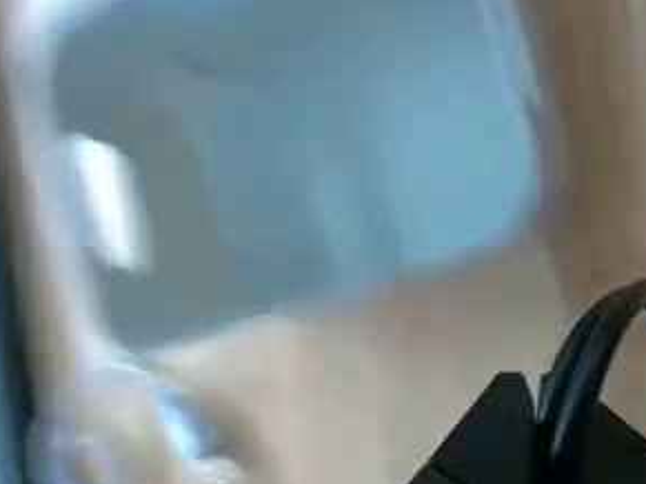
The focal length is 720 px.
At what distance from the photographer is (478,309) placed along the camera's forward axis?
1.001 ft

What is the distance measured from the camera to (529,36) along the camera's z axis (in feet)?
0.93

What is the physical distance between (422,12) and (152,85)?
12.8cm

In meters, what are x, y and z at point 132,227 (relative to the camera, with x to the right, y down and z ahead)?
(-0.081, -0.006, 0.341)

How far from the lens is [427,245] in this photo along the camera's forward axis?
12.43 inches

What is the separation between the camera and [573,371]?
0.296 feet

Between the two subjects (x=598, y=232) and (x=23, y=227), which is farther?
(x=23, y=227)

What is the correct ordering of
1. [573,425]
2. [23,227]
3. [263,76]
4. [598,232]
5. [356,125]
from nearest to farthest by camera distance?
[573,425] → [598,232] → [356,125] → [263,76] → [23,227]

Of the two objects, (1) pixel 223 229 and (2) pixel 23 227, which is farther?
(2) pixel 23 227

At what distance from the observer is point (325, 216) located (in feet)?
1.13

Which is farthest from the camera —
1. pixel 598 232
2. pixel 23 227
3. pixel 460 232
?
pixel 23 227

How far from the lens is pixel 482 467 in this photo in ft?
0.23

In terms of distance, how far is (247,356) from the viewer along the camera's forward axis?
0.38m

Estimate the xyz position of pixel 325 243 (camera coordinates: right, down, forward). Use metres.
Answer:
(0.002, 0.001, 0.345)

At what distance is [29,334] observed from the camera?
1.539 ft

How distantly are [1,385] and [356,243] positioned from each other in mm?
262

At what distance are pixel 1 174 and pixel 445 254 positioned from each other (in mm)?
295

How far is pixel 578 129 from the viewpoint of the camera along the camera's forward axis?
0.915 ft

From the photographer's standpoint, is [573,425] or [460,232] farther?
[460,232]

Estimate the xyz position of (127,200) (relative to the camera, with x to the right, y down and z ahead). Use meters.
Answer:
(-0.083, -0.017, 0.343)

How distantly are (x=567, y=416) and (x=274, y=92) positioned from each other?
0.30 metres

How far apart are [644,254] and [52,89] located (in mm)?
247

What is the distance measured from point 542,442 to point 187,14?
0.29 m
